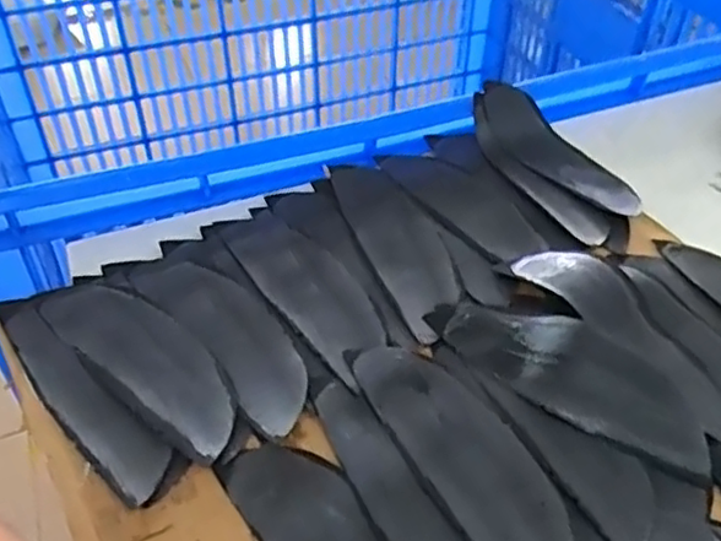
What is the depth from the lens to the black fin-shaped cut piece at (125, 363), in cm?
37.3
